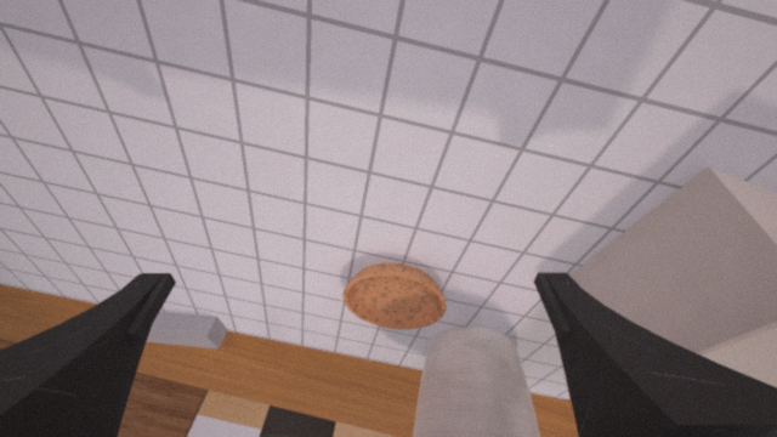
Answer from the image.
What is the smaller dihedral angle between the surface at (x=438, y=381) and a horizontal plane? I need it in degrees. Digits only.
84
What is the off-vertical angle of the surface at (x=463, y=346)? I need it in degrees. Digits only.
9
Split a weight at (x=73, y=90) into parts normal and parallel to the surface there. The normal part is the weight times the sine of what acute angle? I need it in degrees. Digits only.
90
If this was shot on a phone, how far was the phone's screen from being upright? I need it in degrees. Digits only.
44
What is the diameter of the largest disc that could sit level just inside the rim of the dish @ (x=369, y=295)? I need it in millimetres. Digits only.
50
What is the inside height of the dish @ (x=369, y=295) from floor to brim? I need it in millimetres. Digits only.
7
